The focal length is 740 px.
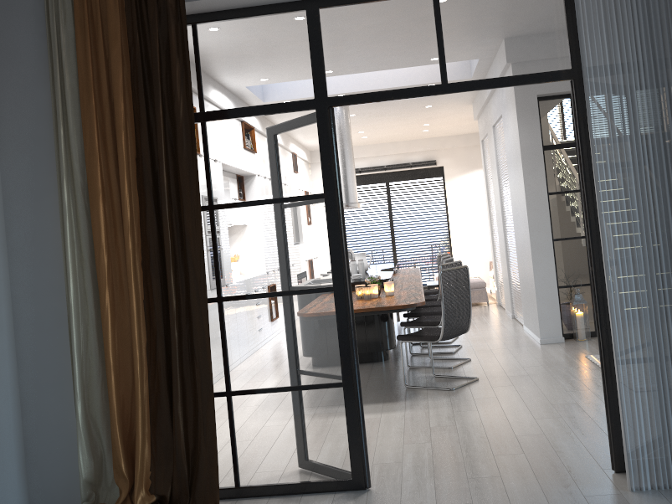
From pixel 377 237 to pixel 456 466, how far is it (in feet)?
41.8

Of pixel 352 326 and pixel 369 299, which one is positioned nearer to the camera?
pixel 352 326

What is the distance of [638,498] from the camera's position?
3.58m

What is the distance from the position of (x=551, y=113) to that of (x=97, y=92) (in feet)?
18.6

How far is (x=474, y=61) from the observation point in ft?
13.0

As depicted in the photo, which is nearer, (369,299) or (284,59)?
(284,59)

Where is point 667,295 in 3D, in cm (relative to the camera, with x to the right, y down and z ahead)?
(162, 21, 363)

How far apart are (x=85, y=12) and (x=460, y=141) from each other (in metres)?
13.1

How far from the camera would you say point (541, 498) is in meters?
3.71

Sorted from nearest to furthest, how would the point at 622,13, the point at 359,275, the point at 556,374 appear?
the point at 622,13, the point at 556,374, the point at 359,275

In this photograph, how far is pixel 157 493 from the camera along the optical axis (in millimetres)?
3824

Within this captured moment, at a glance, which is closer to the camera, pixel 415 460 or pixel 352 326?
pixel 352 326

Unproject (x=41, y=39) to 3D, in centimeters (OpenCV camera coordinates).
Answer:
(-160, -115, 399)

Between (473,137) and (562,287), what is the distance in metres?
8.57

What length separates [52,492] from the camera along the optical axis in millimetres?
4055

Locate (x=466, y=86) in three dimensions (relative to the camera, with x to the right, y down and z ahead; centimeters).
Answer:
(71, -89, 396)

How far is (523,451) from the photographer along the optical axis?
4470 millimetres

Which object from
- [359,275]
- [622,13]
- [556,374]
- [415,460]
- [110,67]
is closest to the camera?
[622,13]

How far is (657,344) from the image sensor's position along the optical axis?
365cm

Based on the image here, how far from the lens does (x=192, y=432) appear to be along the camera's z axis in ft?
12.5

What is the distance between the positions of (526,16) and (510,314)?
701cm

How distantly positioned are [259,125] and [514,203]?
551cm

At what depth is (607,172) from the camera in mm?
3651
